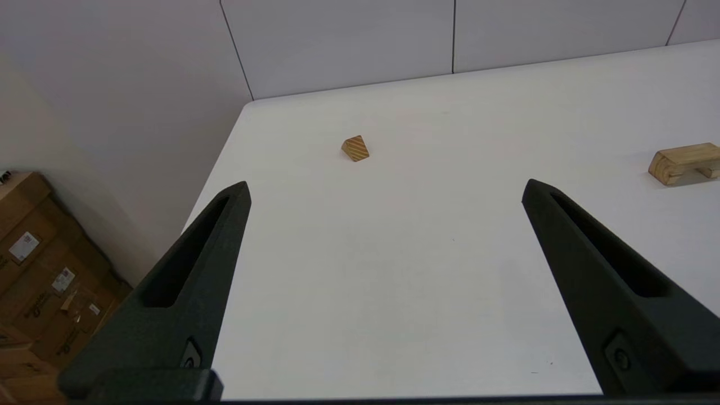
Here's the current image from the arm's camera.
[request] How far does the surface at (93, 120) lie from the point of view of this shot?
[reply] Around 725 millimetres
[request] How far does the surface at (281, 382) lie from the point of view of this shot?
[reply] Around 294 millimetres
[request] How far does the surface at (645, 255) lie from the point of view of this shot?
[reply] Around 341 millimetres
[request] How far does the surface at (395, 38) lie from the point of view of this shot?
[reply] Around 652 millimetres
[request] How far does the surface at (506, 251) lie from the point of view of this shot?
[reply] Around 367 millimetres
